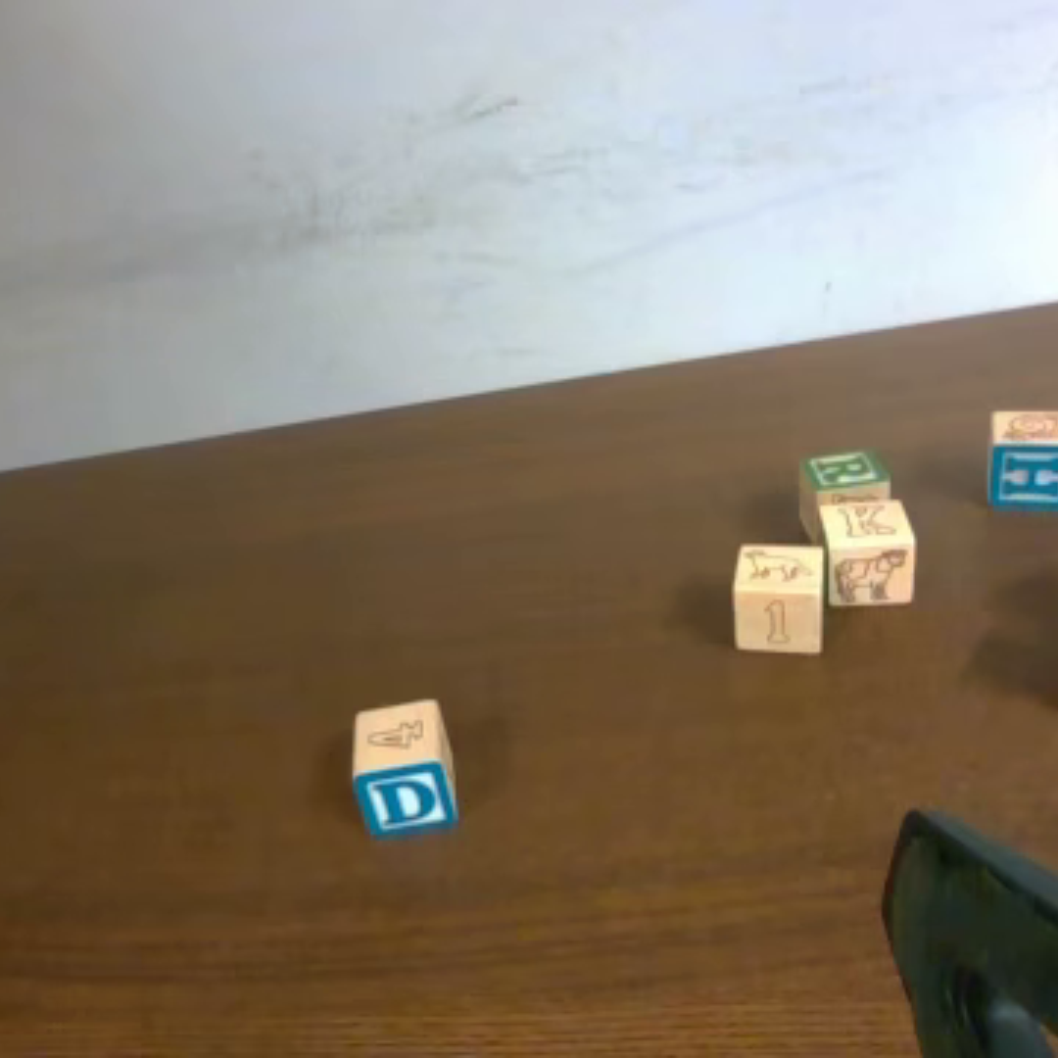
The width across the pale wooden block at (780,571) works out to 3 centimetres.
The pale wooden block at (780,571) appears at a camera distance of 35 centimetres.
